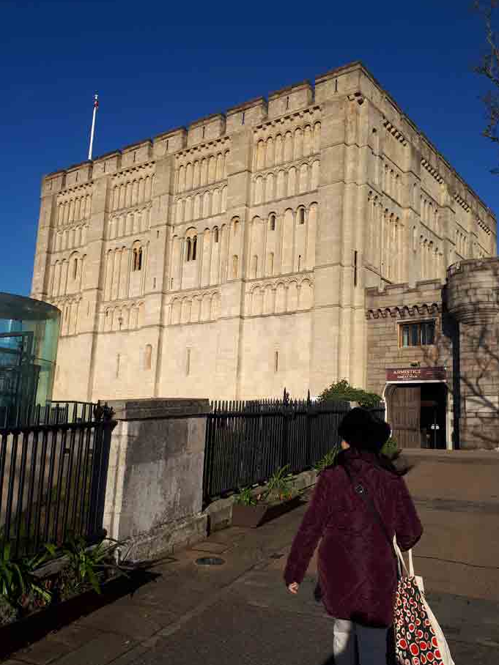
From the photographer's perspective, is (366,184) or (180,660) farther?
(366,184)

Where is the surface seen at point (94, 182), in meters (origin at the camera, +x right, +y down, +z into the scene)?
(-12.32, -11.93, 44.19)

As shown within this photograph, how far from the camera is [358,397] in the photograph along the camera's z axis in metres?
24.9

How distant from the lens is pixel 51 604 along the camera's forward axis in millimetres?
4205

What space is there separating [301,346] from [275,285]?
4.21 metres

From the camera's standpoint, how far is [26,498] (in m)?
8.14

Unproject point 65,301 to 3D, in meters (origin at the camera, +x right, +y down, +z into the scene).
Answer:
(-14.67, -2.48, 44.06)

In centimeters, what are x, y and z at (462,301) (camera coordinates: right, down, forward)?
(924, -135, 2450)

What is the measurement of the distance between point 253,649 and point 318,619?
792 mm

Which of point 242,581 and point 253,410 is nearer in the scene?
point 242,581

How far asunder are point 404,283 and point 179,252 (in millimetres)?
16114

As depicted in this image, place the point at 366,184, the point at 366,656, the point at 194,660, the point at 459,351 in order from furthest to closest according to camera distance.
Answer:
1. the point at 366,184
2. the point at 459,351
3. the point at 194,660
4. the point at 366,656

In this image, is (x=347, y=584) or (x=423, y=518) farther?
(x=423, y=518)

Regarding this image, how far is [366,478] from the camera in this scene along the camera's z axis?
2986mm

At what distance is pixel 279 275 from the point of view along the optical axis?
3252 centimetres

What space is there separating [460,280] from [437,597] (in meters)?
21.4

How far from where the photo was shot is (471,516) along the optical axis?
865 centimetres

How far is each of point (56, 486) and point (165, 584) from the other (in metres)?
1.41

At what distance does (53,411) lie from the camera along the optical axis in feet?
17.4

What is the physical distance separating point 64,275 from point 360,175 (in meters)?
25.7

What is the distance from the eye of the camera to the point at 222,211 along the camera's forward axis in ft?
119

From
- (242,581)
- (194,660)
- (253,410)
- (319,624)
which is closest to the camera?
(194,660)

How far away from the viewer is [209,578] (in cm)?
557
